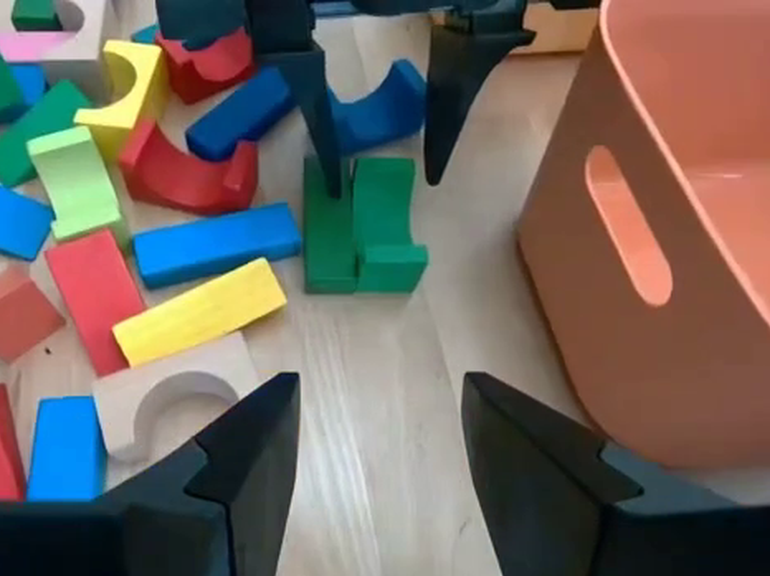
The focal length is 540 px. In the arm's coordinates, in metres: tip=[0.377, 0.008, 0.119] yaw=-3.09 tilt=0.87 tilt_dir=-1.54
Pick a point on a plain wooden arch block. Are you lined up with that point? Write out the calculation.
Plain wooden arch block: at (207, 370)
Going straight down, the gripper lands at: (349, 491)
Gap right in the image ≈ -0.056 m
Gap up in the image ≈ 0.039 m
Image right, in the arm's axes = (cos(yaw), sin(yaw)) = (cos(-3.09), sin(-3.09)) = (-0.999, -0.052)
Image up, in the arm's axes = (-sin(yaw), cos(yaw)) = (0.052, -0.999)
Move = gap right × image right + gap up × image up = -0.056 × (-0.999, -0.052) + 0.039 × (0.052, -0.999) = (0.058, -0.036) m
Target = tip + move = (0.377, 0.008) + (0.058, -0.036) = (0.435, -0.028) m
Distance to move = √(0.058² + (-0.036)²) = 0.068 m
Lined up (within 0.02 m)? 0.068 ≥ 0.02, so no
